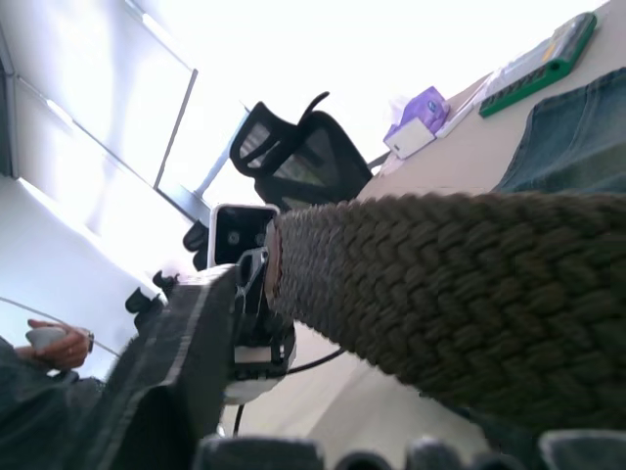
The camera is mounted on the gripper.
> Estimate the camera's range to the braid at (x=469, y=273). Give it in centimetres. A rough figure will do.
Approx. 7 centimetres.
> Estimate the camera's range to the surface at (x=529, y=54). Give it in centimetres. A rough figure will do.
Approx. 58 centimetres.
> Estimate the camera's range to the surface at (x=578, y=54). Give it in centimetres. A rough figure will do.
Approx. 49 centimetres.
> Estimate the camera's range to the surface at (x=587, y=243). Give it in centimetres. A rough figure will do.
Approx. 6 centimetres.
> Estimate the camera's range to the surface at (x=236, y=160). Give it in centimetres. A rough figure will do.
Approx. 127 centimetres.
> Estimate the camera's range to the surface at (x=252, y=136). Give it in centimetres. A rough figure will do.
Approx. 119 centimetres.
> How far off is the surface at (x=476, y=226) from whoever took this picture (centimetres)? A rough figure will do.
Approx. 7 centimetres.
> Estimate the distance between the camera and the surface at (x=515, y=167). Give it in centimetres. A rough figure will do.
Approx. 41 centimetres.
